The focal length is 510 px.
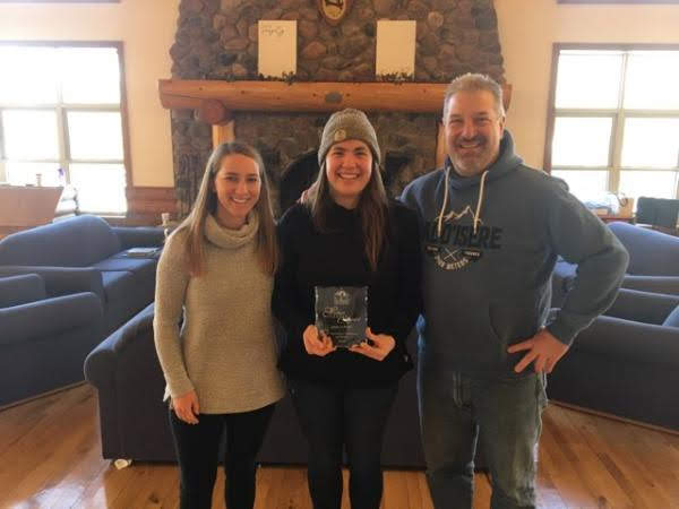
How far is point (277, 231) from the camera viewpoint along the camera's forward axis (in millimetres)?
1370

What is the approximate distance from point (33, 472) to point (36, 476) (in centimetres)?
4

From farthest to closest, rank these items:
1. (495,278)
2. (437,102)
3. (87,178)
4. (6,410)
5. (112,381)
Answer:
(87,178), (437,102), (6,410), (112,381), (495,278)

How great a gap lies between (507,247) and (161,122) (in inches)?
188

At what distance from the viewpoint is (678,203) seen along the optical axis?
4699mm

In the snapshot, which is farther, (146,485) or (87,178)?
(87,178)

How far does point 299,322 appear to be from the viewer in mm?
1300

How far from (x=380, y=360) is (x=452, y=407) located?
0.27 m

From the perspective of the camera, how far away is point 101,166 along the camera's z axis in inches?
218

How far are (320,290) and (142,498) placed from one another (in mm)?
1323

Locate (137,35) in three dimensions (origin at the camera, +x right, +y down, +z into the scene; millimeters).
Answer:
(-2042, -2214, 5109)

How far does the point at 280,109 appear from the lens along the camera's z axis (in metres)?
4.69

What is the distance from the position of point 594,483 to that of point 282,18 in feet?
14.7

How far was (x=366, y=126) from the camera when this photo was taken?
1334mm

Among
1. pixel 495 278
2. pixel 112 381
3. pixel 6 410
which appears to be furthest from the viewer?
pixel 6 410

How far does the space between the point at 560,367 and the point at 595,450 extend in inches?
17.5

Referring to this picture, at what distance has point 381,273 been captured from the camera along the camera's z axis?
1297 millimetres

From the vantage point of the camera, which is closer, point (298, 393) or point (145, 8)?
point (298, 393)

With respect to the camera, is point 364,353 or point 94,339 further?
point 94,339

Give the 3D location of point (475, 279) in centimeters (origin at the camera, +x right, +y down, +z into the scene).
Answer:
(35, 6, 129)

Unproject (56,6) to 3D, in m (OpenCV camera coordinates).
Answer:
(-2.88, -2.52, 5.13)

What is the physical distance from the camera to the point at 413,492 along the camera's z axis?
6.57 feet

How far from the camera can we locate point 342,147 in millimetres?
1305
